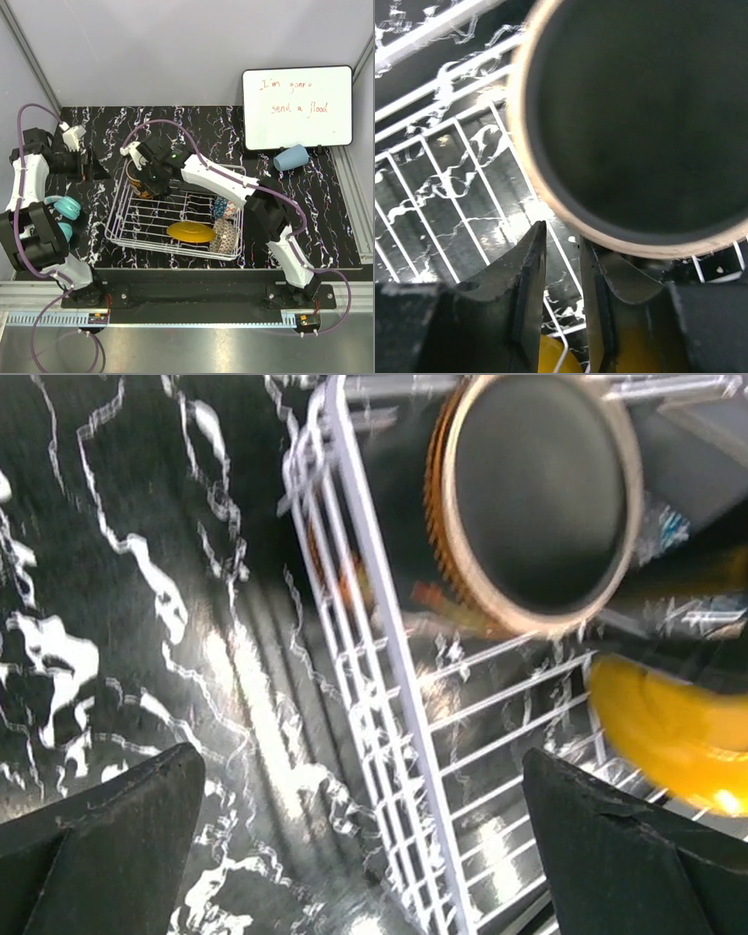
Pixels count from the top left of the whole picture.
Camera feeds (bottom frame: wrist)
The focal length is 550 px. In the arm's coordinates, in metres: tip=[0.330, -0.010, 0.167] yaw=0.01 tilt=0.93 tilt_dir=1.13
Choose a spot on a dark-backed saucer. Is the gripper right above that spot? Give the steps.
Dark-backed saucer: at (534, 488)
Going straight down, the gripper lands at: (214, 709)
Offset right in the image: about 0.080 m
Offset up in the image: about 0.090 m
Image right, in the arm's axes = (cos(yaw), sin(yaw)) = (cos(0.01), sin(0.01)) = (1.000, 0.010)
Image up, in the arm's axes = (-sin(yaw), cos(yaw)) = (-0.010, 1.000)
Move = offset right * image right + offset up * image up = 0.080 * (1.000, 0.010) + 0.090 * (-0.010, 1.000) = (0.079, 0.091) m
New position = tip + move = (0.330, -0.010) + (0.079, 0.091) = (0.409, 0.081) m
Distance to move = sqrt(0.079^2 + 0.091^2) = 0.121 m
Lined up (within 0.02 m)? 0.121 >= 0.02, so no
